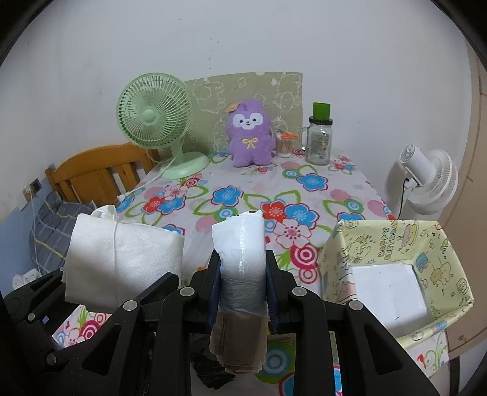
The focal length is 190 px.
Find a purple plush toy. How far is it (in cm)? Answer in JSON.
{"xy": [252, 145], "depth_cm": 51.5}
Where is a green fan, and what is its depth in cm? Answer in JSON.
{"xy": [154, 107], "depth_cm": 37.0}
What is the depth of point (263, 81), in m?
0.506
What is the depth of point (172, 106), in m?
0.380
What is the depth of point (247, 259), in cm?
10.1
